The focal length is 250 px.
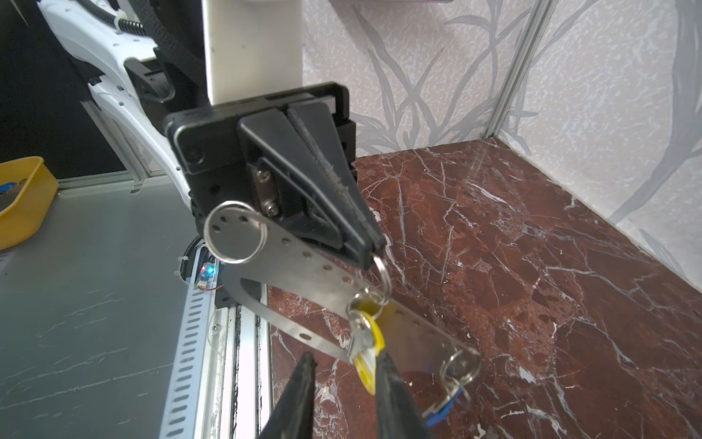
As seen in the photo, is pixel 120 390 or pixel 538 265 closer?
pixel 120 390

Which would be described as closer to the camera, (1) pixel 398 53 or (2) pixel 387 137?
(1) pixel 398 53

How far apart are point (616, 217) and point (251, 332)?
0.775 m

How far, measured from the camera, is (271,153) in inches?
4.12

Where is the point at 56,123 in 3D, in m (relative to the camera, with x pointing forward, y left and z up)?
(0.535, 0.618, 0.199)

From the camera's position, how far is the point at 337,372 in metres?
0.338

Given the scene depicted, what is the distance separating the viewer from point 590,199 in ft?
1.905

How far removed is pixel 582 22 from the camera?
1.773ft

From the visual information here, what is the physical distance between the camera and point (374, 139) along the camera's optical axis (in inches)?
29.33

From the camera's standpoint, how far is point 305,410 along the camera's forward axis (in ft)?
0.228

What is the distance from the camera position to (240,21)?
0.352 feet

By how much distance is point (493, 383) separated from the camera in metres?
0.329

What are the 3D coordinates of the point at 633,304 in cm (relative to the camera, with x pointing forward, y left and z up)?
(40.2, -47.5, -12.6)

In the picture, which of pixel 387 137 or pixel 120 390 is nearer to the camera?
pixel 120 390

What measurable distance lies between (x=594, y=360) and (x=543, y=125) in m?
0.557

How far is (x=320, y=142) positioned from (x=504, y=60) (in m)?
0.817

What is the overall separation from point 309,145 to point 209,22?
0.199ft

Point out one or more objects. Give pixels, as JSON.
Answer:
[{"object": "yellow key", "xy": [366, 334]}]
